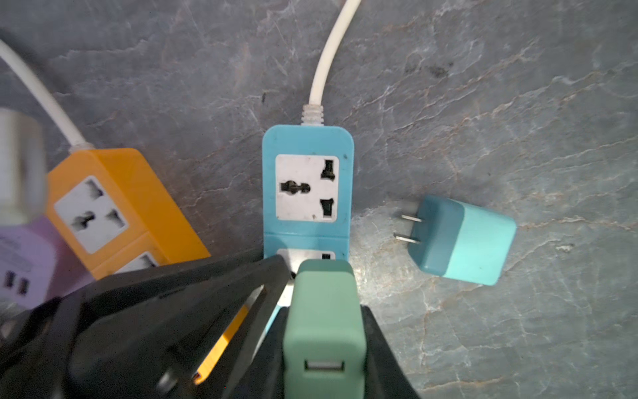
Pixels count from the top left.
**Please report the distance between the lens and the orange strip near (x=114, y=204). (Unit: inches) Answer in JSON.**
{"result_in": 5.1}

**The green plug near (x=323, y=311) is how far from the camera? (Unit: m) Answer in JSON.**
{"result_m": 0.076}

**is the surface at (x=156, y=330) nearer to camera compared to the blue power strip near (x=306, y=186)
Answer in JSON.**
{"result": true}

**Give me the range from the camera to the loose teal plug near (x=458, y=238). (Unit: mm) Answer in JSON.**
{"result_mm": 125}

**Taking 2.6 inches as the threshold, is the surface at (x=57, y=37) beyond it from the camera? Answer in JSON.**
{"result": true}

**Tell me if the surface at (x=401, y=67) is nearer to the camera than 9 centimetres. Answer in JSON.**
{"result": false}

